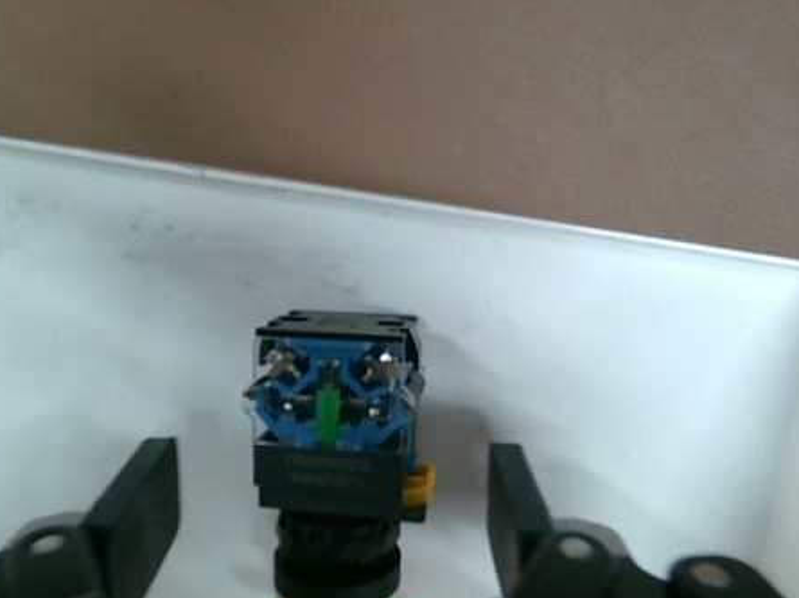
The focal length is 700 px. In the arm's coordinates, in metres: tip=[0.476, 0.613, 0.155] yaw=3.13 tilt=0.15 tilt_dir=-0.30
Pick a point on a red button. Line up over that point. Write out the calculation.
Red button: pixel (336, 428)
Where the gripper would land: (337, 469)
Gap right in the image ≈ 0.003 m
Gap up in the image ≈ 0.016 m
Image right, in the arm's axes = (cos(yaw), sin(yaw)) = (cos(3.13), sin(3.13)) = (-1.000, 0.012)
Image up, in the arm's axes = (-sin(yaw), cos(yaw)) = (-0.012, -1.000)
Move = gap right * image right + gap up * image up = 0.003 * (-1.000, 0.012) + 0.016 * (-0.012, -1.000) = (-0.003, -0.016) m
Target = tip + move = (0.476, 0.613) + (-0.003, -0.016) = (0.473, 0.597) m
Distance to move = sqrt((-0.003)^2 + (-0.016)^2) = 0.016 m
Lined up before the move (within 0.02 m)? 0.016 < 0.02, so yes
